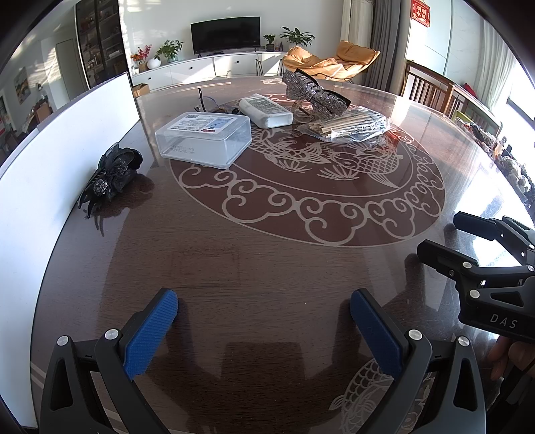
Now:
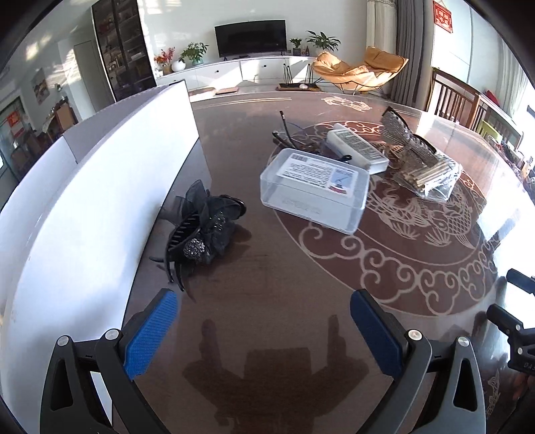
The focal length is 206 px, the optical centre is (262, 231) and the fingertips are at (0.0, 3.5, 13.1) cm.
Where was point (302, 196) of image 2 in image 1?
[182, 141]
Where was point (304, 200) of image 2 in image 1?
[183, 143]
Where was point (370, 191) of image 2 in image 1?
[264, 139]
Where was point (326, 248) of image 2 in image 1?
[199, 181]
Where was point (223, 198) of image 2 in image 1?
[124, 150]
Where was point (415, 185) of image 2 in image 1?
[320, 132]
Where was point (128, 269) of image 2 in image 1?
[59, 214]
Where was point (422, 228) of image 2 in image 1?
[318, 164]
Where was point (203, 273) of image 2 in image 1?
[112, 214]
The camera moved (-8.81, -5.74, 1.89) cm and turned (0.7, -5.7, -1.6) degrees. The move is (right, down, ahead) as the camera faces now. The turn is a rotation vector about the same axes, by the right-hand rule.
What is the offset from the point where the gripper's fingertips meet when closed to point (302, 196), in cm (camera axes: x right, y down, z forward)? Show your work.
Match in image 1: (182, 141)
Lens distortion: too large to triangulate
Depth ≈ 15.8 cm
Right of the camera ≈ 3.2 cm
Down from the camera ≈ -2.8 cm
From the fingertips = (right, down, depth) − fingertips = (3.2, -2.8, 15.8) − (0.0, 3.5, 13.1) = (3.2, -6.3, 2.7) cm
Between the fingers? no
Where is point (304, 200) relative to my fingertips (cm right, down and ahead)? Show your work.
Match in image 1: (183, 143)
Lens distortion: too large to triangulate
Depth ≈ 16.1 cm
Right of the camera = (x − centre x) × depth / focal length = (304 − 262) × 16.1 / 206 = 3.3 cm
Down from the camera = (y − centre y) × depth / focal length = (200 − 231) × 16.1 / 206 = -2.4 cm
From the fingertips = (right, down, depth) − fingertips = (3.3, -2.4, 16.1) − (0.0, 3.5, 13.1) = (3.3, -5.9, 3.0) cm
Between the fingers? no
